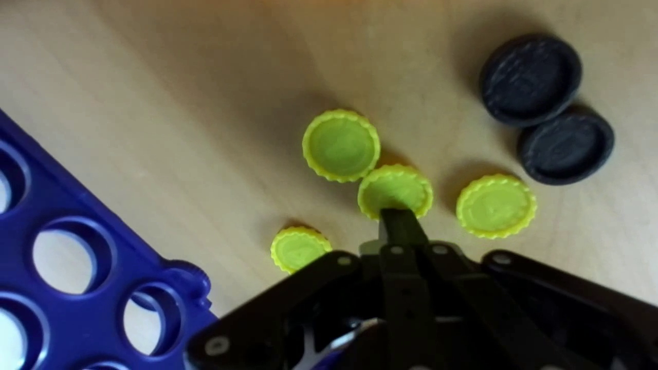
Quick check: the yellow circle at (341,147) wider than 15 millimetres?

yep

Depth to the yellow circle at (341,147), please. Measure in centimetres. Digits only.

15.3

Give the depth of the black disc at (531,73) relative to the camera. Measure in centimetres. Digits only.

12.8

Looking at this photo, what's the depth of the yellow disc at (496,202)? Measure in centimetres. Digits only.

15.9

